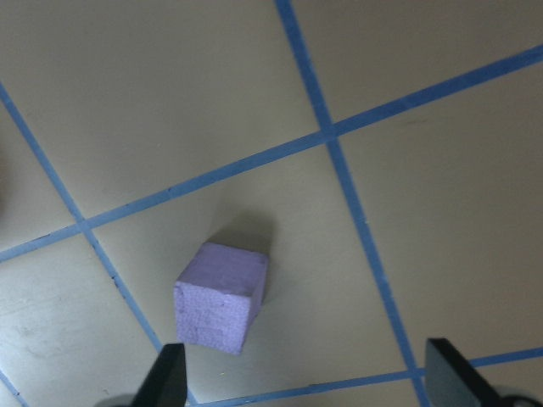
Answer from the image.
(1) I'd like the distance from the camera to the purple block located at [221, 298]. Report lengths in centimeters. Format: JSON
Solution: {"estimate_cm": 28.3}
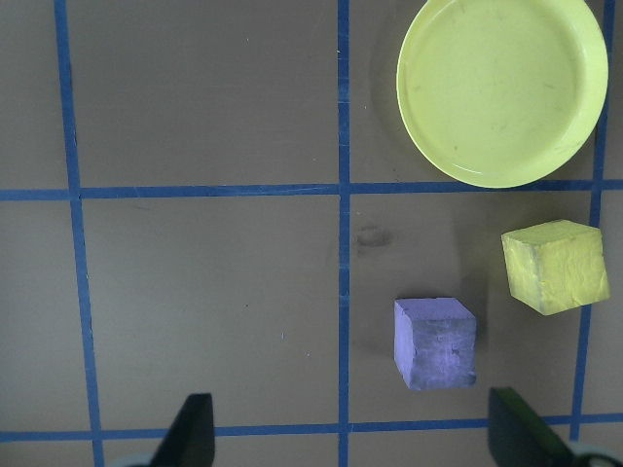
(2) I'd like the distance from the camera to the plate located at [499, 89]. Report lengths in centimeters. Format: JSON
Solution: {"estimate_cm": 40.1}
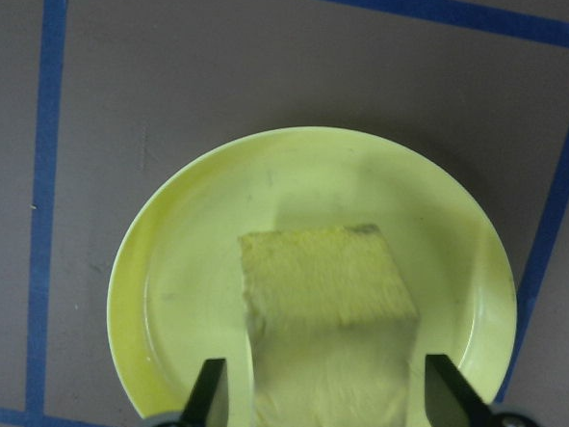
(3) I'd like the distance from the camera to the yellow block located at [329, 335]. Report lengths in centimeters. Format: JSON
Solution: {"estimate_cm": 15.7}
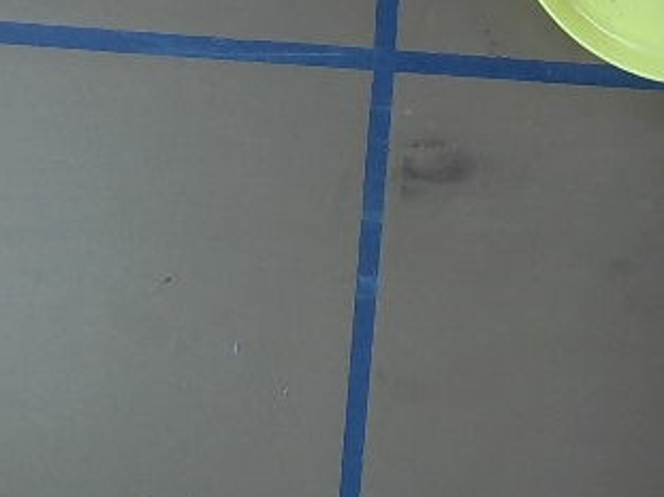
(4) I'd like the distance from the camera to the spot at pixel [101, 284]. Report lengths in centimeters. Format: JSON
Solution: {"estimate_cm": 47.4}
